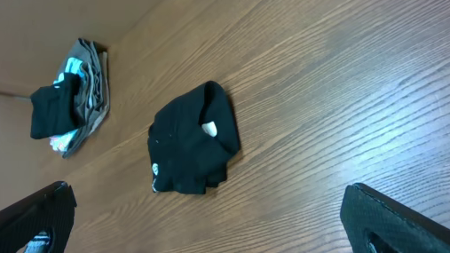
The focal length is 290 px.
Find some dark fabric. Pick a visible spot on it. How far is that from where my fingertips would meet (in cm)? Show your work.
Where the fingertips would meet: at (207, 197), depth ≈ 9.5 cm
Dark fabric: at (189, 154), depth ≈ 54.0 cm
Forward = object depth − fingertip depth = 54.0 − 9.5 = 44.5 cm
Right of the fingertips ≈ -3.4 cm
Down from the fingertips ≈ 8.3 cm
Distance = √(forward² + right² + down²) = √(44.5² + (-3.4)² + 8.3²) = 45.4 cm
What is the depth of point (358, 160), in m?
0.40
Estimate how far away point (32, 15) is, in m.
0.81
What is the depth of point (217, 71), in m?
0.62
